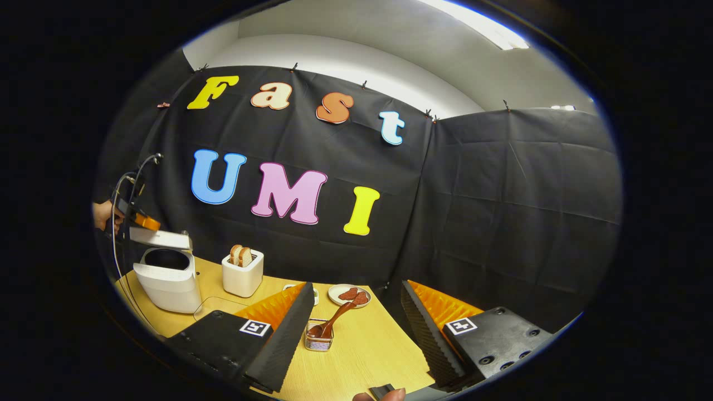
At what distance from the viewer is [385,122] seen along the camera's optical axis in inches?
42.34

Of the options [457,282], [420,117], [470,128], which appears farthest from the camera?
[420,117]

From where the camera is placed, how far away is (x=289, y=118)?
2.738 ft

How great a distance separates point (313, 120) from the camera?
900mm

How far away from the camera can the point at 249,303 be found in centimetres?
48.1

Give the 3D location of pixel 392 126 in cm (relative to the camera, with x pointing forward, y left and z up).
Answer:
(109.9, -24.0, 59.3)

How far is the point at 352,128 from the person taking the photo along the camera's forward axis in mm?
990

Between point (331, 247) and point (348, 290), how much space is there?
0.965ft

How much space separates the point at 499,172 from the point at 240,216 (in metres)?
1.361

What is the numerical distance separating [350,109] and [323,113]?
0.183m

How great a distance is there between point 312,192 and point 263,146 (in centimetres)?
39.1

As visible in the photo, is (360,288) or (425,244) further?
(425,244)

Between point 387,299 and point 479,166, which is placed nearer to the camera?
point 479,166

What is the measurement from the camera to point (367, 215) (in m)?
1.025

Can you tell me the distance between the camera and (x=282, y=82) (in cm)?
78.5

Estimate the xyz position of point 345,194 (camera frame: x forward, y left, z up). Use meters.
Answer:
(0.978, 0.066, 0.056)

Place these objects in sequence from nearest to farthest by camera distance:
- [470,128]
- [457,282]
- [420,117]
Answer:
1. [457,282]
2. [470,128]
3. [420,117]

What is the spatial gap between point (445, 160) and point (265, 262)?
127.7 centimetres

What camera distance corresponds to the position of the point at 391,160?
1083 millimetres

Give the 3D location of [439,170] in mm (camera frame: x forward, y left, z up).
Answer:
(1039, -522, 238)

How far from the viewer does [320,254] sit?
0.933 meters

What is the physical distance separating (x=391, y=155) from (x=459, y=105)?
1.402 m

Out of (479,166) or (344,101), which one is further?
(344,101)
